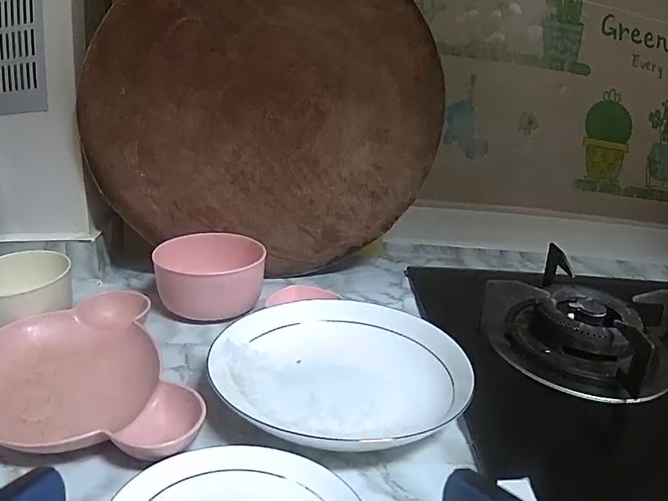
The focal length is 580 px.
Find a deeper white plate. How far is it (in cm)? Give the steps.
Pixel: (339, 375)
Edge pixels: (207, 359), (474, 391)
Apparent size = √((474 − 207)² + (391 − 359)²) = 269 px
True size ≈ 20.6 cm
Distance = focal length × true size ÷ apparent size = 580 × 20.6 ÷ 269 = 44.4 cm
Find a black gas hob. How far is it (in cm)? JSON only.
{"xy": [624, 368], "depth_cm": 45.7}
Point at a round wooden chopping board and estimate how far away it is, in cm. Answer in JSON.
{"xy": [262, 102], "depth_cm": 56.4}
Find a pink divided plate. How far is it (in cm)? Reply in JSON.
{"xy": [65, 379], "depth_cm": 48.2}
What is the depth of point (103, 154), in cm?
58.3
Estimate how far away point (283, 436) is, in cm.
38.3
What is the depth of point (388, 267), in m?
0.703
